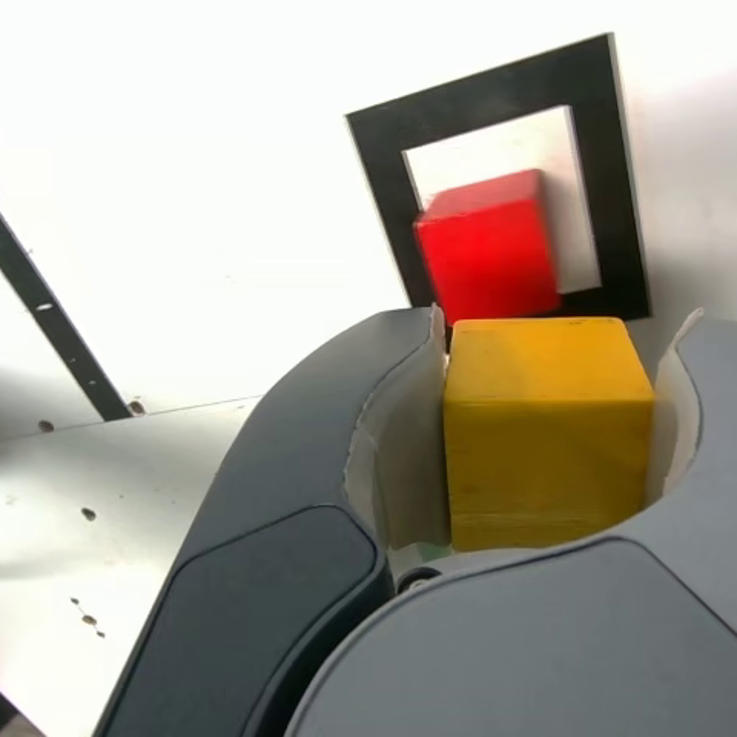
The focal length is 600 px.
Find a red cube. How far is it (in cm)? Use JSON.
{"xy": [482, 237], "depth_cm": 19.8}
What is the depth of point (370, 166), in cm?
23.1
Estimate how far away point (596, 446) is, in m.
0.112
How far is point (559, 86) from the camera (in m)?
0.206
